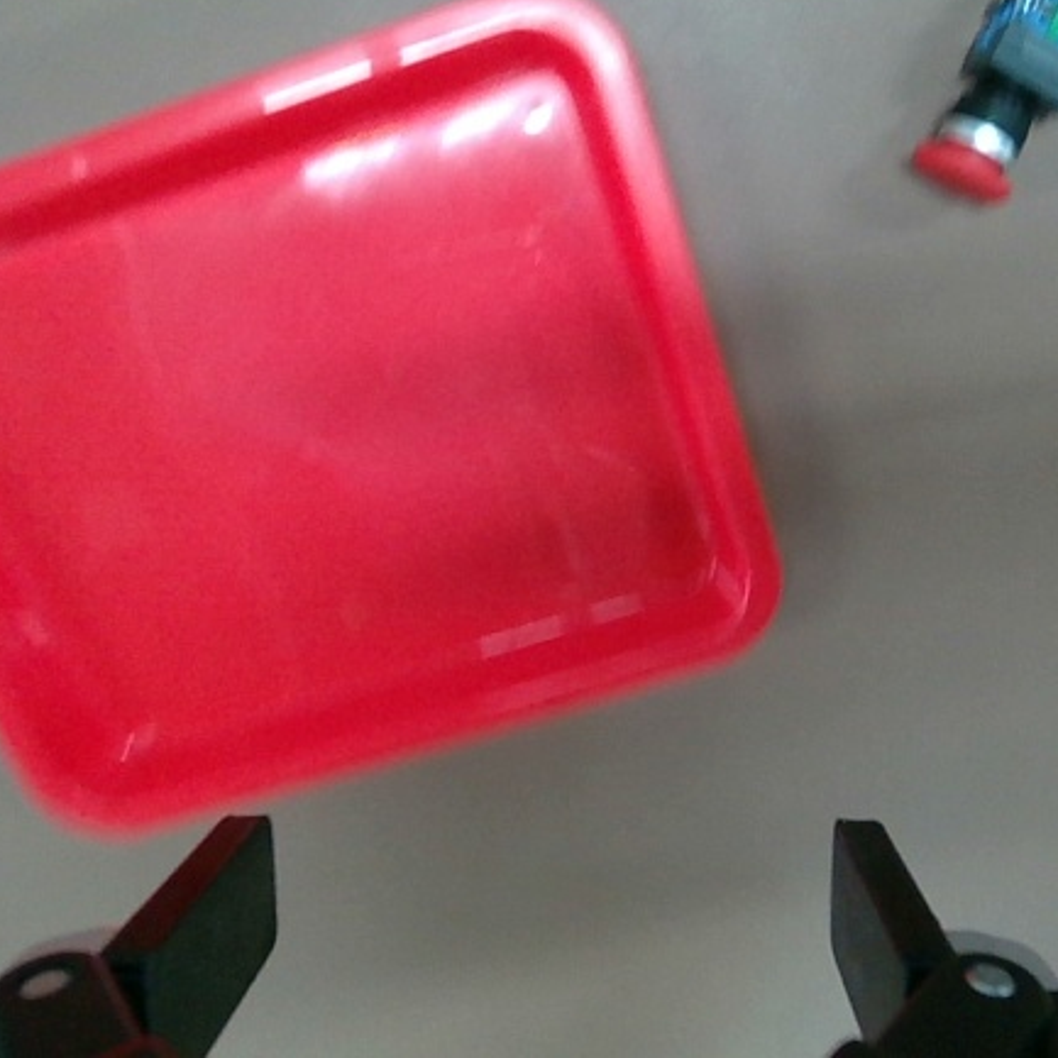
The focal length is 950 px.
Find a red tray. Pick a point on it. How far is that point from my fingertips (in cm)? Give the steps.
Where the fingertips would meet: at (556, 840), depth: about 16.4 cm
Red tray: at (289, 399), depth: about 37.6 cm
Ahead = object depth - fingertip depth = 37.6 - 16.4 = 21.2 cm
Right of the fingertips: about -12.0 cm
Down from the fingertips: about -9.5 cm
Total distance = sqrt(ahead^2 + right^2 + down^2) = sqrt(21.2^2 + (-12.0)^2 + (-9.5)^2) = 26.1 cm
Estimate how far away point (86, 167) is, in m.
0.33
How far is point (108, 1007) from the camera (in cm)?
9.9
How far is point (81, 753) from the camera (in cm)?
41.0
